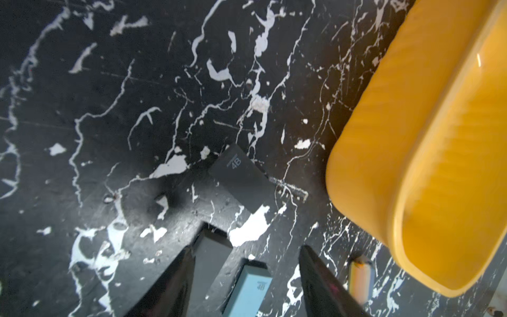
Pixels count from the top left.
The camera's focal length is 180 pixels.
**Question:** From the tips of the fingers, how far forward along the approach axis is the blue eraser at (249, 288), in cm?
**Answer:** 1.7

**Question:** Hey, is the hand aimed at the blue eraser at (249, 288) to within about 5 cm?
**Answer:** No.

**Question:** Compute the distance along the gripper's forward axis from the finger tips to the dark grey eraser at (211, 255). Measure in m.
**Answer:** 0.018

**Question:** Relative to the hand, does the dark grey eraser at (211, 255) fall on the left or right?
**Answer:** left

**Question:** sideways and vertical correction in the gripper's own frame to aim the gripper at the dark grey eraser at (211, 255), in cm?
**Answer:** left 2.6, then down 2.5

